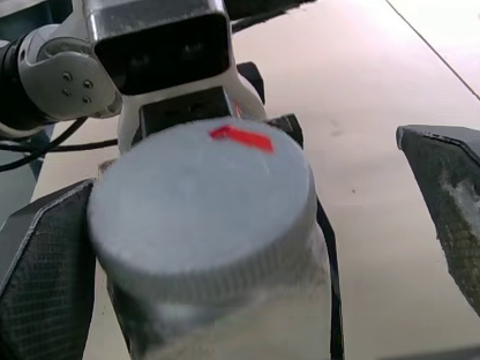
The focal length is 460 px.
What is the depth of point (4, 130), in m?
0.285
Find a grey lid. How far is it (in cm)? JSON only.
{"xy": [197, 216], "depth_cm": 8.8}
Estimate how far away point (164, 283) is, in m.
0.081
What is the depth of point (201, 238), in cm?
8.4
